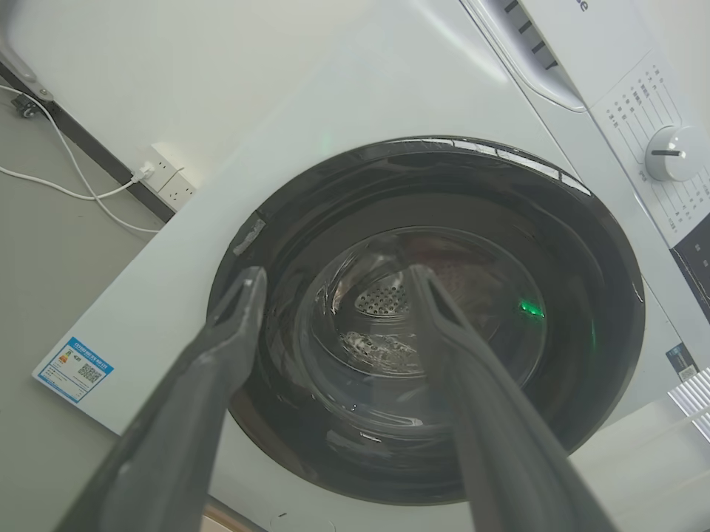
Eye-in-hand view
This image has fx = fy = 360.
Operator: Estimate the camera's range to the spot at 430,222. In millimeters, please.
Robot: 390 mm.
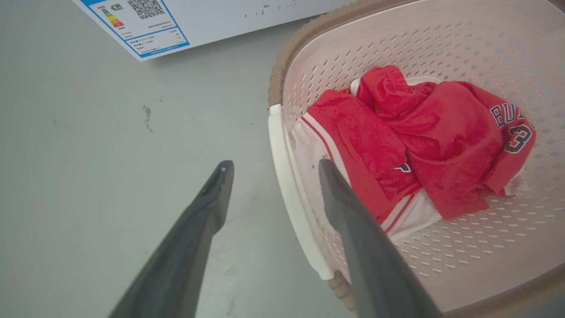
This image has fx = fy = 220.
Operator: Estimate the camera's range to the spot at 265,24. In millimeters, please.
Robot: 296 mm.
